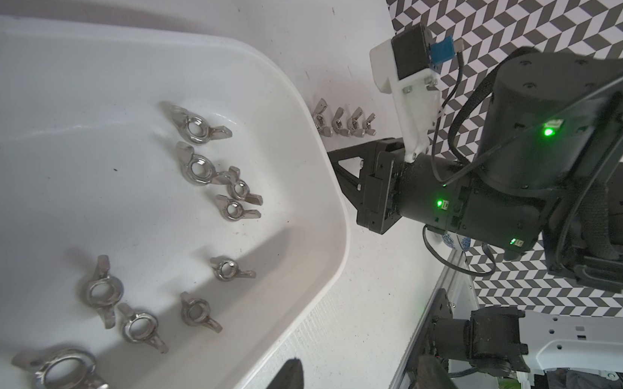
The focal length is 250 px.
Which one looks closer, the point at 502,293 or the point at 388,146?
the point at 388,146

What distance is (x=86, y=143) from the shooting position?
6.20 inches

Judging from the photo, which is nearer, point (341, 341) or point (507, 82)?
point (507, 82)

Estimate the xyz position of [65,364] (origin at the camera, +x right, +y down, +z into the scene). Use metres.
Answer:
(-0.115, 0.076, 0.130)

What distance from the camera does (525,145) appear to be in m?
0.133

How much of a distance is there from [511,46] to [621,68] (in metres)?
0.447

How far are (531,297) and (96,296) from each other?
0.758 metres

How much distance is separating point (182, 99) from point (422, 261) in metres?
0.418

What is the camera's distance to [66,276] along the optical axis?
141 millimetres

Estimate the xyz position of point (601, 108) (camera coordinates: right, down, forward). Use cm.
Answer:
(14.7, -4.2, 11.4)

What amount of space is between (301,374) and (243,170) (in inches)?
6.40

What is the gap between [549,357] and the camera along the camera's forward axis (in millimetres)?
262

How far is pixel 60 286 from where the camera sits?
0.455 ft

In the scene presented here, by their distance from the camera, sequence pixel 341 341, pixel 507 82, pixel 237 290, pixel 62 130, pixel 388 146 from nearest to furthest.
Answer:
pixel 507 82
pixel 62 130
pixel 237 290
pixel 388 146
pixel 341 341

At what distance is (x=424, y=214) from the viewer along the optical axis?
202 mm

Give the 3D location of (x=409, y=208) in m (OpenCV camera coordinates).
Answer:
(0.086, 0.012, 0.209)

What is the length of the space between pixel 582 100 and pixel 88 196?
0.842 ft

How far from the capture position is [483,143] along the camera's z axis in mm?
155

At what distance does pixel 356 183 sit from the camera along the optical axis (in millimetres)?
261

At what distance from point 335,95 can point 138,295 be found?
0.915 ft

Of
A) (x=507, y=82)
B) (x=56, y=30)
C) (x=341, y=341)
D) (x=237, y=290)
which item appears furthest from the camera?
(x=341, y=341)

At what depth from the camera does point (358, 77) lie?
38.0cm

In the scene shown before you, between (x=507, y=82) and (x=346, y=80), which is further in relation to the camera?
(x=346, y=80)
